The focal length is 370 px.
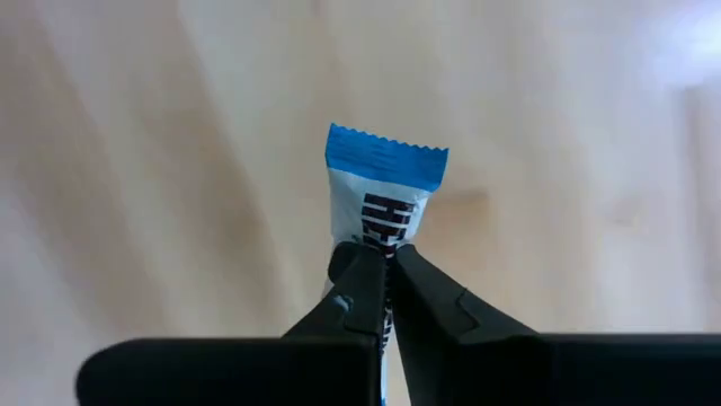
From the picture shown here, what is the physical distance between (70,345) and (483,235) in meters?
0.164

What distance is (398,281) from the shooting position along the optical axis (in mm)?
89

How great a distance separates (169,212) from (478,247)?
0.118 metres

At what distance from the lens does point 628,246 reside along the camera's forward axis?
6.09 inches

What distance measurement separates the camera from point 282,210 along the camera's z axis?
136 millimetres

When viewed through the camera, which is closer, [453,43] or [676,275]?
[453,43]

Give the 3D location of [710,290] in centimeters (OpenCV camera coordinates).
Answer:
(15.8, 4.0, 16.3)

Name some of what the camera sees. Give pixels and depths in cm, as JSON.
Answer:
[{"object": "candy", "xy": [381, 193], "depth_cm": 9.3}]

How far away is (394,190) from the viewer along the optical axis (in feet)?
0.302

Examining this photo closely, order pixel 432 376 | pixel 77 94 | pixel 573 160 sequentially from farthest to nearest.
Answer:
pixel 573 160, pixel 77 94, pixel 432 376

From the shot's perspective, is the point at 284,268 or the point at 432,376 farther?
the point at 284,268

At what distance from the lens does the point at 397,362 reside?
0.153 metres

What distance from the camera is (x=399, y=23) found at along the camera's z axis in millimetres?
130

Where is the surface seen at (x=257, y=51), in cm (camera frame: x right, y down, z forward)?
(-3.5, -5.2, 12.6)

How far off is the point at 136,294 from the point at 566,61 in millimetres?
185

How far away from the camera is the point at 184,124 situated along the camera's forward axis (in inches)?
5.03

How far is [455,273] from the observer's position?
0.148 metres

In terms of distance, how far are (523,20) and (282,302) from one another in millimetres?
140
